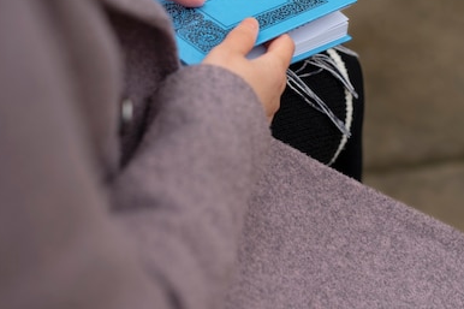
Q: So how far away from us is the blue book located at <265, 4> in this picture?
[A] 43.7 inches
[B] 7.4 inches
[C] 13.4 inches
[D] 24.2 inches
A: [A] 43.7 inches
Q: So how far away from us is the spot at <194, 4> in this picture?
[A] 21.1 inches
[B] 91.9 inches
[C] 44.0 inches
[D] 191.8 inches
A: [C] 44.0 inches
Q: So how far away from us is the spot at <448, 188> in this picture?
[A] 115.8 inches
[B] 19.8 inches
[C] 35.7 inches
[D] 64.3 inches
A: [D] 64.3 inches
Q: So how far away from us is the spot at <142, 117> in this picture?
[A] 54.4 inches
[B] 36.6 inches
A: [B] 36.6 inches
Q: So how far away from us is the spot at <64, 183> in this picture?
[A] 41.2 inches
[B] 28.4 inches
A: [B] 28.4 inches
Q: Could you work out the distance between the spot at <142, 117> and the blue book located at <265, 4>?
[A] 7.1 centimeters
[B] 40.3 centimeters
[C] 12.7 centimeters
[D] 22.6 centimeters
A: [D] 22.6 centimeters
